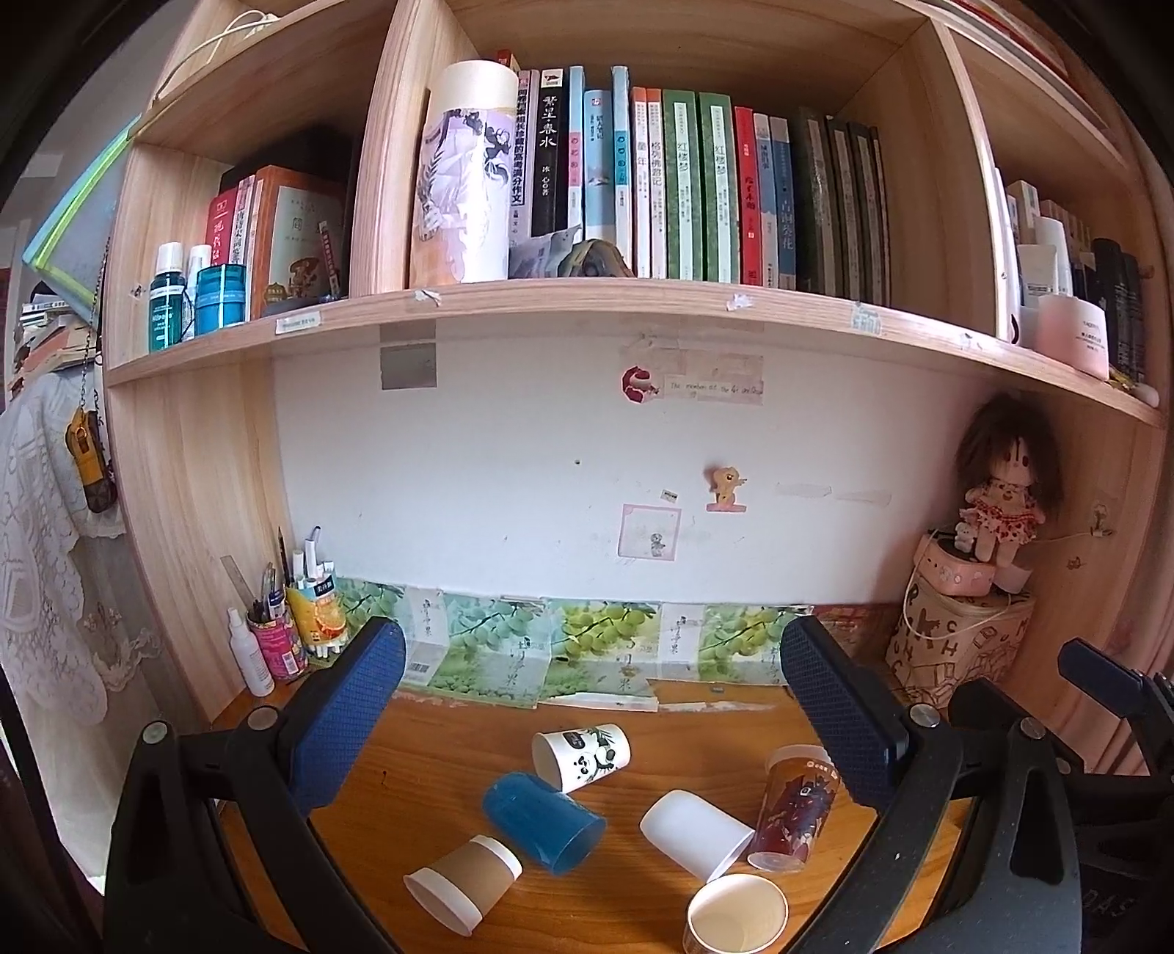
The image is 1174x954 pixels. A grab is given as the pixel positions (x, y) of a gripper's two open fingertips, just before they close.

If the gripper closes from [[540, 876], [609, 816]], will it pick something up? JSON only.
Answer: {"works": true}

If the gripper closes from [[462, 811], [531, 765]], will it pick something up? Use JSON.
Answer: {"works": false, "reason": "slips"}

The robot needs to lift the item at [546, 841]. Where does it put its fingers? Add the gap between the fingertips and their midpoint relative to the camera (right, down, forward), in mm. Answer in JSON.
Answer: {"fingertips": [[506, 851], [583, 801]], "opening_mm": 90, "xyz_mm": [-37, 299, 319]}

